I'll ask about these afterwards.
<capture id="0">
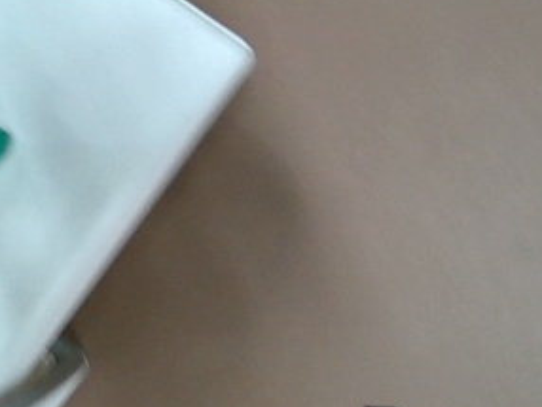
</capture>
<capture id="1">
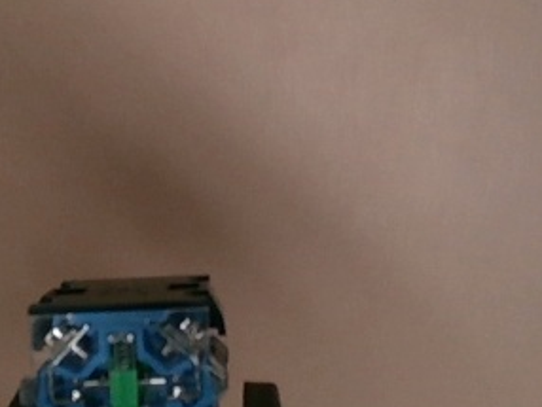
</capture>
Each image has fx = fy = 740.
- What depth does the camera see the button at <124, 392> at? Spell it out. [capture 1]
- Thirteen centimetres
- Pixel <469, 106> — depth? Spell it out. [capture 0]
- Forty centimetres
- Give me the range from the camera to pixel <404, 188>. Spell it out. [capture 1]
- Thirty-seven centimetres
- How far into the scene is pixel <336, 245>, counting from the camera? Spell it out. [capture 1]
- Thirty-eight centimetres
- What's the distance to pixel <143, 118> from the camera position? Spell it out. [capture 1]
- Thirty-seven centimetres
